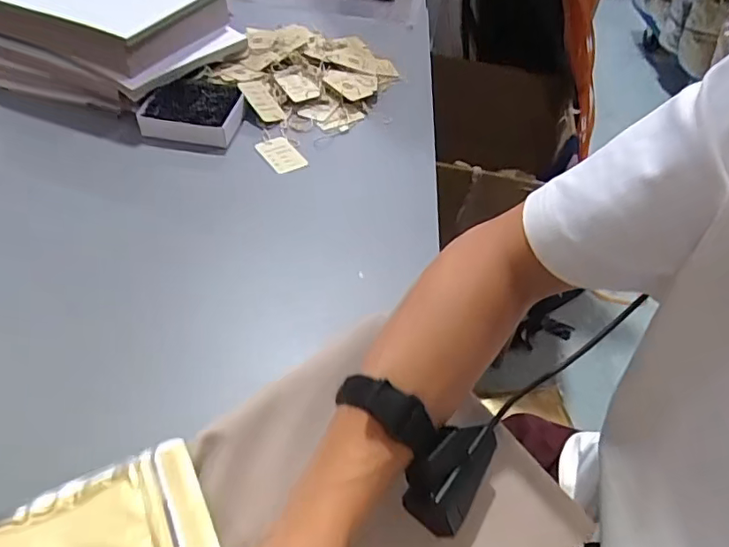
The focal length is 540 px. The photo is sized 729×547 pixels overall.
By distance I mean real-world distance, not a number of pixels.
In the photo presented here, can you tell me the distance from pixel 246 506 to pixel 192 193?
36.6 cm

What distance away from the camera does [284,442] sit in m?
0.36

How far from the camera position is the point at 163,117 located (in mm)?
621

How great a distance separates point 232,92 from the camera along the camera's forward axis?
673 millimetres

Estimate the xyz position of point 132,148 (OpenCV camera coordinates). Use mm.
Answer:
(-267, -144, 619)

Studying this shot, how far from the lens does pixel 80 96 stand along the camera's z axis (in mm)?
669

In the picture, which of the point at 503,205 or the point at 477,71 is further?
the point at 477,71

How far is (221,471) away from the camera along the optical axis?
1.106 ft

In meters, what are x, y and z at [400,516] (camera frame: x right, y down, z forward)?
(0.023, 0.156, 0.339)

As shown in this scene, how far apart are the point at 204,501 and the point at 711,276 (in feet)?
1.02

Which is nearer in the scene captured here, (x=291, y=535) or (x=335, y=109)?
(x=291, y=535)

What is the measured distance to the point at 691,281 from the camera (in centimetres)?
28.2

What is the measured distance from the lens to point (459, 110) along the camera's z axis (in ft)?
4.54

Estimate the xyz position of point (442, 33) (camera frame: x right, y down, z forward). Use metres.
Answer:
(0.171, -0.532, 1.208)

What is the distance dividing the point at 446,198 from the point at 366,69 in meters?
0.26

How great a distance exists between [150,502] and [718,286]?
1.106 ft

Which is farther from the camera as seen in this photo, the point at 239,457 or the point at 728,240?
the point at 239,457

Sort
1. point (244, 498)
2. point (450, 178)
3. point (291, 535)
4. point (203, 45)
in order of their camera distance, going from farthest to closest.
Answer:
point (450, 178) > point (203, 45) > point (244, 498) > point (291, 535)

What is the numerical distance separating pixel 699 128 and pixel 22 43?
72.2 centimetres

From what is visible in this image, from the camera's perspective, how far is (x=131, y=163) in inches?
23.43

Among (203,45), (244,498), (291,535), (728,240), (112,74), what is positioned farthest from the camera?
(203,45)

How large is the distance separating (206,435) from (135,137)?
419 mm

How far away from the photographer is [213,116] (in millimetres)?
635
